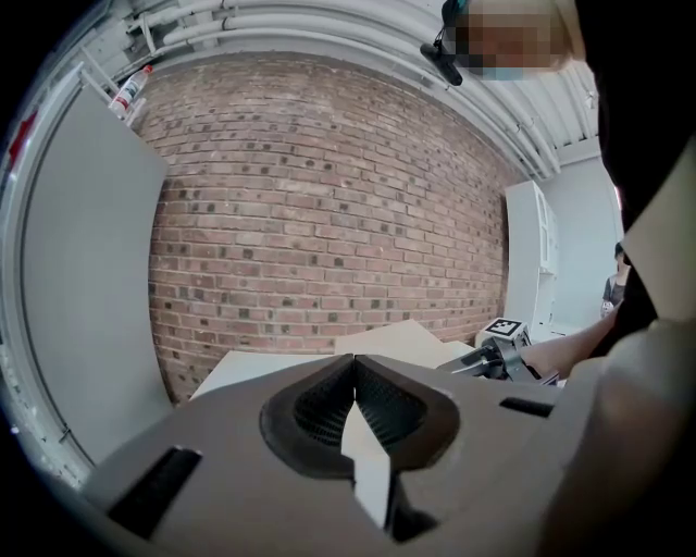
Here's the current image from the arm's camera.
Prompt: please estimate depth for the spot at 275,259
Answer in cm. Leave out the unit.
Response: 61.3

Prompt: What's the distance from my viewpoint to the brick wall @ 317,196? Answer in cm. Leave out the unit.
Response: 64.2

